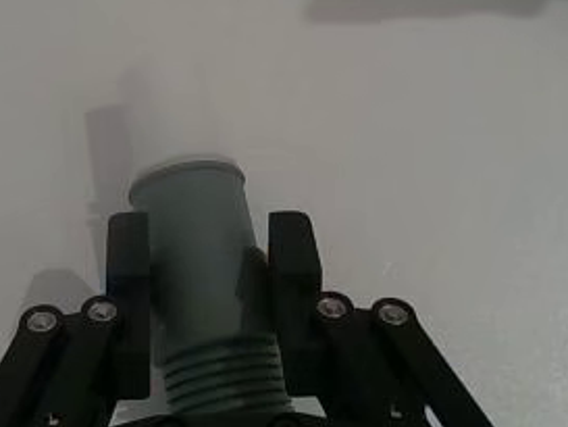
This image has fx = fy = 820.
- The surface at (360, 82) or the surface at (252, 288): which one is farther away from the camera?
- the surface at (360, 82)
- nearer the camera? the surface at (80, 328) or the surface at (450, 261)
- the surface at (80, 328)
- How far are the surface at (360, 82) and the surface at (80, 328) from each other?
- approximately 9.9 centimeters
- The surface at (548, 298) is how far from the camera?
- approximately 19.4 centimeters
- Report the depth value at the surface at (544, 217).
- approximately 20.3 centimeters
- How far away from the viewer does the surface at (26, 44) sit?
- approximately 18.6 centimeters
